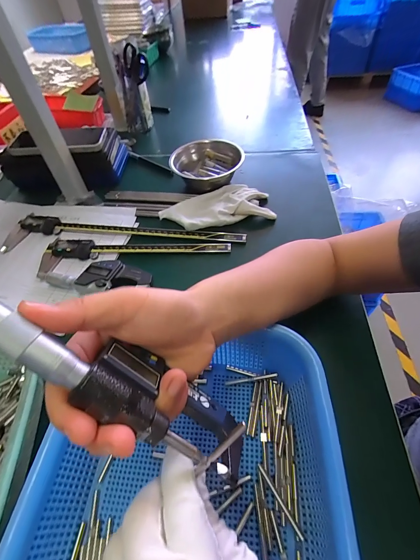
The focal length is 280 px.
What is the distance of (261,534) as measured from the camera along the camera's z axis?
0.216m

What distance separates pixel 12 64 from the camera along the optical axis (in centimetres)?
33.3

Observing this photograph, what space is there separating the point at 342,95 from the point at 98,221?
7.997ft

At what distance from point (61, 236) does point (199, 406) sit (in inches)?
15.17

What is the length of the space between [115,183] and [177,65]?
3.046 feet

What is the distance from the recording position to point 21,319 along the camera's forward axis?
13.2cm

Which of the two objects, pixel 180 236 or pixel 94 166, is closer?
pixel 180 236

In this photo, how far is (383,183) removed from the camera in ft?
5.613

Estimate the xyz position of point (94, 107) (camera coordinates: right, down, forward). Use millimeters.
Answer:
(-257, -385, 624)

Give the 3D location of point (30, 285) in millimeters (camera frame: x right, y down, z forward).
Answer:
(-252, 8, 395)

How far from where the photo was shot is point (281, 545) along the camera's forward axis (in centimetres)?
21.3

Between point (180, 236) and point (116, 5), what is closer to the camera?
point (180, 236)

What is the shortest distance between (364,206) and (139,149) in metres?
0.785

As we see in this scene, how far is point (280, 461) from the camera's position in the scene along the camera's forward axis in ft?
0.788

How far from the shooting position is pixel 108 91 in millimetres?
604

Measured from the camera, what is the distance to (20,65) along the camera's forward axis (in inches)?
13.38

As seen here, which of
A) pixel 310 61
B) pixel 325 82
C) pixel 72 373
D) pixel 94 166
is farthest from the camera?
pixel 325 82

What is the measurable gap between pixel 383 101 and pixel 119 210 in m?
2.433

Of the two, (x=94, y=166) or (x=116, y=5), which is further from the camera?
(x=116, y=5)

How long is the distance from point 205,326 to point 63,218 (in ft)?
1.305

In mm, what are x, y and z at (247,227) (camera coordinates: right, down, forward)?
(60, -84, 447)

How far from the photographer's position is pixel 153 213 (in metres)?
0.471

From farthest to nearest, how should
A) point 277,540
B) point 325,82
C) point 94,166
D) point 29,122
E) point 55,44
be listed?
1. point 325,82
2. point 55,44
3. point 94,166
4. point 29,122
5. point 277,540
